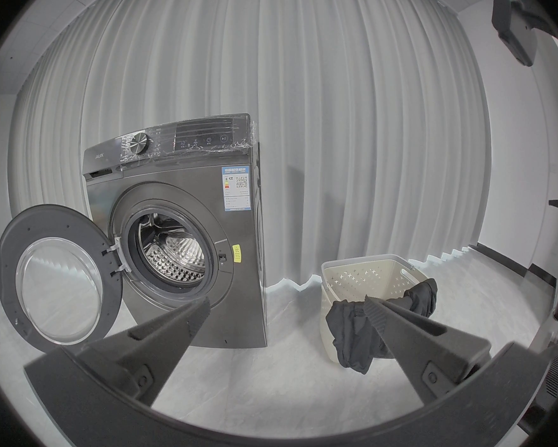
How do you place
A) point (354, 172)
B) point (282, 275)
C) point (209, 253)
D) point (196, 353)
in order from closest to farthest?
point (209, 253)
point (196, 353)
point (354, 172)
point (282, 275)

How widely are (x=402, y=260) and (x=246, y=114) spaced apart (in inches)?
31.04

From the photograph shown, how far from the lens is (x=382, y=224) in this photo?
930mm

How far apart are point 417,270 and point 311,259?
0.609 meters

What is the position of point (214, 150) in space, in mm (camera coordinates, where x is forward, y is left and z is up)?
(354, 155, 172)

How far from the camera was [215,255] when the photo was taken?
46.0cm

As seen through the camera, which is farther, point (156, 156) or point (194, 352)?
point (194, 352)

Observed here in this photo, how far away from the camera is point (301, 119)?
711 millimetres

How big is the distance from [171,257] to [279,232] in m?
0.580

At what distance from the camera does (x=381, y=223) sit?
926 mm

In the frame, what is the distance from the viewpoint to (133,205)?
39.6 centimetres

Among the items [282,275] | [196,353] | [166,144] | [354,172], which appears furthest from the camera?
[282,275]

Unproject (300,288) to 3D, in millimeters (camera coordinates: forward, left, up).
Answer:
(1027, -137, -422)

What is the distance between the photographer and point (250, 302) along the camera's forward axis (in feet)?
1.683

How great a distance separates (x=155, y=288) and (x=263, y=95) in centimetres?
94.9

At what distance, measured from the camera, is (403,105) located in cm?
67.7

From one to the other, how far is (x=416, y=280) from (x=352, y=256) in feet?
1.565

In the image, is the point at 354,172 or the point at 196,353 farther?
the point at 354,172

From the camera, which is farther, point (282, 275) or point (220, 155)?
point (282, 275)

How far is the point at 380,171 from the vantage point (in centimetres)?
80.0

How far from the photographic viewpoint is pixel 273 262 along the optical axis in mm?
979

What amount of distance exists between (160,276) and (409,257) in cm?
154.1

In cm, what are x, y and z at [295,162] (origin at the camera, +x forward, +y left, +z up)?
(81.0, -8.3, 31.7)
